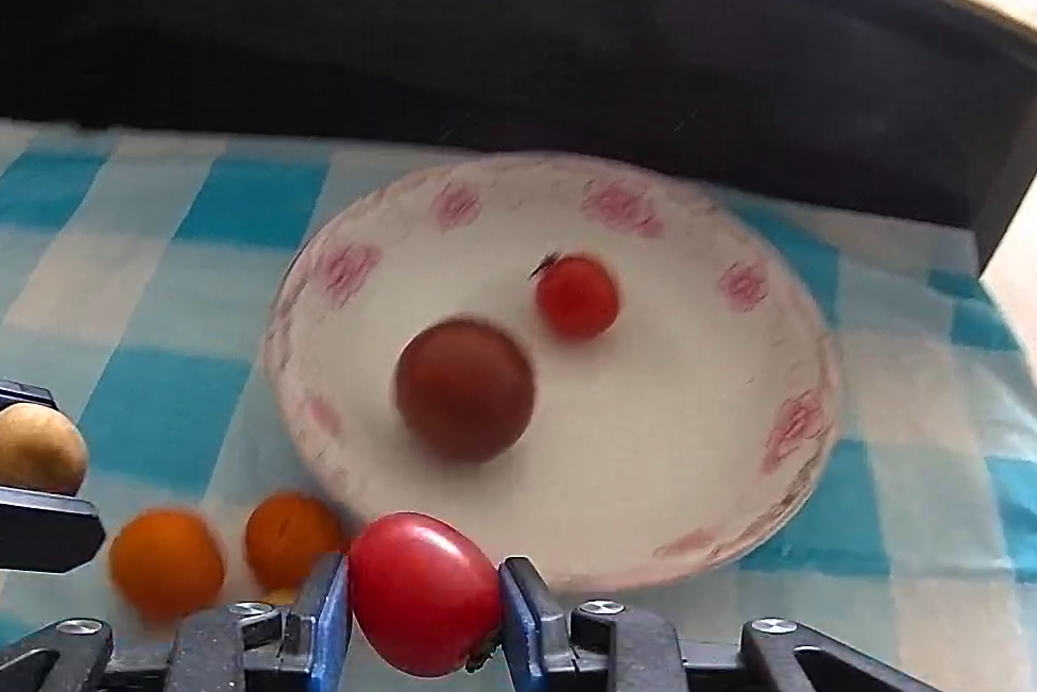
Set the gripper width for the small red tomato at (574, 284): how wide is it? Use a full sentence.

Width-wise, the small red tomato at (574, 284) comes in at 29 mm.

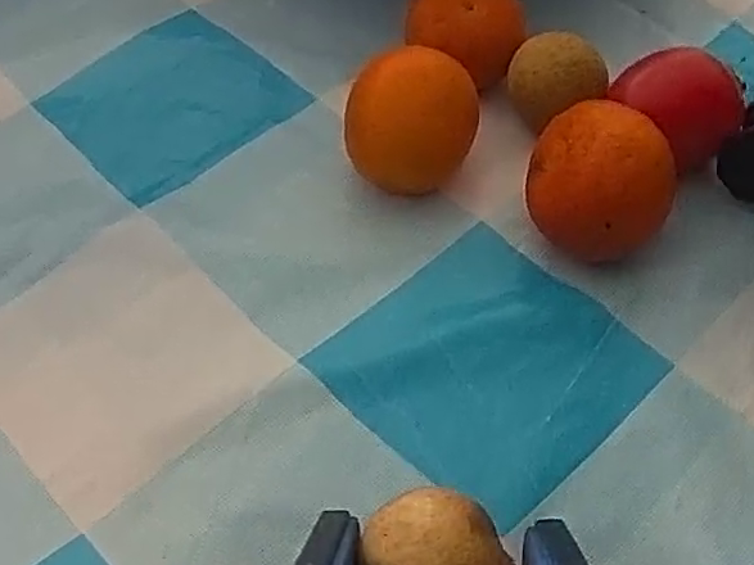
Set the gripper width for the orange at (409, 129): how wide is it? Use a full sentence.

Width-wise, the orange at (409, 129) comes in at 30 mm.

